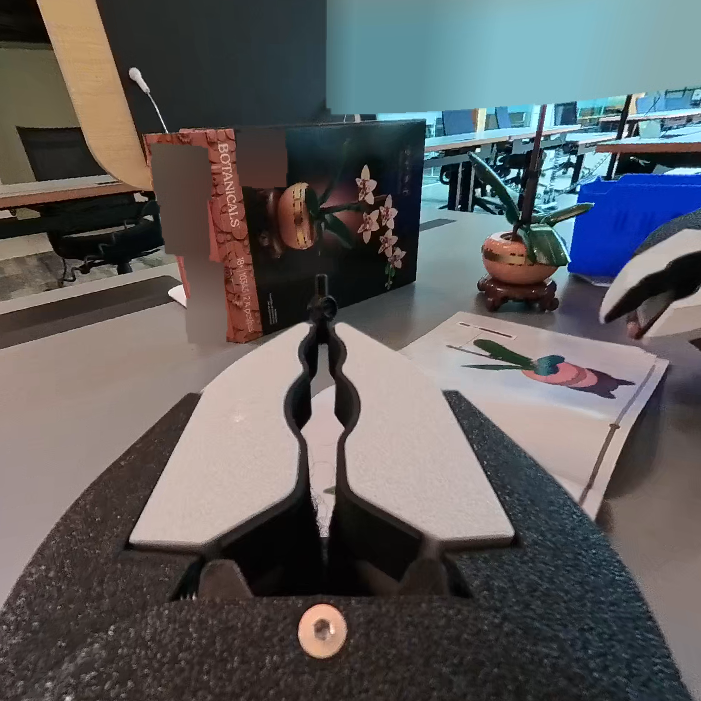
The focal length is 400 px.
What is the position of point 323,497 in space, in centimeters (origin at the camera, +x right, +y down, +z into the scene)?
(-1.6, 8.3, 22.2)

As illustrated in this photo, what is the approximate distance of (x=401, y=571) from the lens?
0.070 meters

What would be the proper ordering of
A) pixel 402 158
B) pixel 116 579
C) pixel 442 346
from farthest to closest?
pixel 402 158, pixel 442 346, pixel 116 579

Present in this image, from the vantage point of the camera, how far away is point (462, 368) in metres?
0.340

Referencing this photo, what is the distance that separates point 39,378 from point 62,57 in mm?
283

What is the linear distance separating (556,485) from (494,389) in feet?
0.808

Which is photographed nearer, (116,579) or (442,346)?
(116,579)

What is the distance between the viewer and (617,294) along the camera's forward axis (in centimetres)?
25.1

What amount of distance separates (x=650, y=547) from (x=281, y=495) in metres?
0.210

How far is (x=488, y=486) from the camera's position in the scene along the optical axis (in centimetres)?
7.4

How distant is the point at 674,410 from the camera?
0.947 ft

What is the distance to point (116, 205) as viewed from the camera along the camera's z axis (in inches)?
63.62

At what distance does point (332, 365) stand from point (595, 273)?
19.65 inches

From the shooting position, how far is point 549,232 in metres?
0.388

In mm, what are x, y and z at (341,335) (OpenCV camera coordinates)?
(-3, -4, 118)

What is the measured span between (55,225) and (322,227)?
1591 millimetres

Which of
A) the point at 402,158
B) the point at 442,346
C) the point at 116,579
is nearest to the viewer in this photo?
the point at 116,579

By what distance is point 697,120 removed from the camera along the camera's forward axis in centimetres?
486.5

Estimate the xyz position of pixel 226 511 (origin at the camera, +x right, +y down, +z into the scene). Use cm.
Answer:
(-2.1, 2.8, 6.7)

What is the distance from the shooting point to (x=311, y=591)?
176 mm
